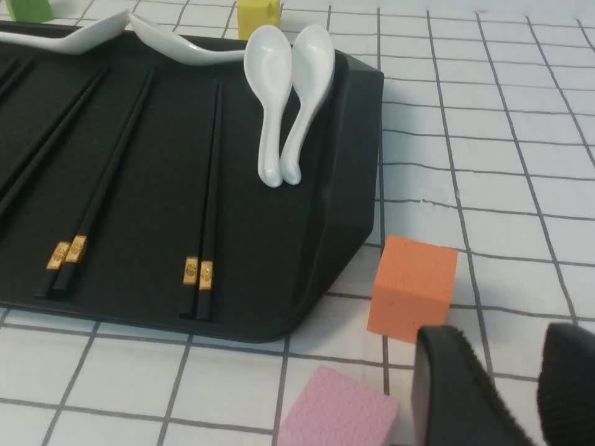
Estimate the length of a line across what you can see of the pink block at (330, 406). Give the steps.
Actual size ≈ 4.3 cm
Edges: (292, 406), (398, 406)
Size in the image = 398 - 292 = 106 px
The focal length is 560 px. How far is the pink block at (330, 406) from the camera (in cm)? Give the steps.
Depth = focal length × actual size / size in the image = 560 × 4.3 / 106 = 22.7 cm
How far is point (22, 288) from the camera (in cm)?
31.8
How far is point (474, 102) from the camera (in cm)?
46.0
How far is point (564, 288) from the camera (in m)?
0.31
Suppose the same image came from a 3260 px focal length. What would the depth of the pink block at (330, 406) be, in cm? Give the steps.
Depth = focal length × actual size / size in the image = 3260 × 4.3 / 106 = 132.2 cm
